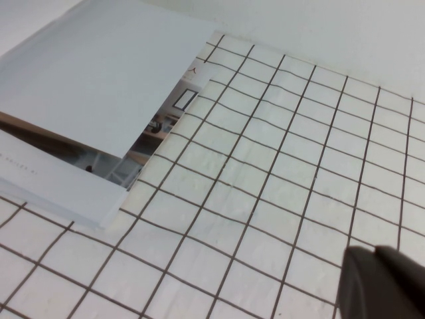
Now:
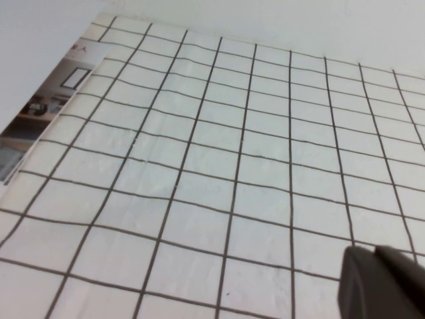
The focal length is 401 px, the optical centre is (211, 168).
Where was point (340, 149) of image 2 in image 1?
[404, 201]
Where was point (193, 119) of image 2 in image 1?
[276, 150]
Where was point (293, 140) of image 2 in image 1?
[362, 184]
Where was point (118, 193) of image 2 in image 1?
[207, 211]
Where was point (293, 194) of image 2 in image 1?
[351, 238]
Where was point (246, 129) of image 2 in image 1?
[320, 167]
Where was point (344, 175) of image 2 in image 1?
[402, 227]
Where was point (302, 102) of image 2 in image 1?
[379, 146]
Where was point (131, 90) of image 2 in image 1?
[228, 115]
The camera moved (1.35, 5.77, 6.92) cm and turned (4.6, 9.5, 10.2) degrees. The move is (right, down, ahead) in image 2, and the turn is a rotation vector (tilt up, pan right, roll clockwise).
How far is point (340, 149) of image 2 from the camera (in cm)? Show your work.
Match in image 1: (404, 201)
Lens distortion: small
Corrected for the turn = (404, 201) rotated by (-4.6, -9.5, -10.2) degrees = (334, 203)
Shift in y = 203 - 149 = 54 px
Pixels from centre = 203 - 168 = 35 px
Depth = (focal length × move down - pixels from centre × move ahead) / shift = (401 × 5.77 - 35 × 6.92) / 54 = (2313.77 - 242.2) / 54 = 2071.57 / 54 = 38.4 cm
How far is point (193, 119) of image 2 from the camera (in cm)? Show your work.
Match in image 1: (276, 150)
Lens distortion: small
Corrected for the turn = (276, 150) rotated by (-4.6, -9.5, -10.2) degrees = (208, 177)
Shift in y = 177 - 119 = 58 px
Pixels from centre = 177 - 168 = 9 px
Depth = (focal length × move down - pixels from centre × move ahead) / shift = (401 × 5.77 - 9 × 6.92) / 58 = (2313.77 - 62.28) / 58 = 2251.49 / 58 = 38.8 cm
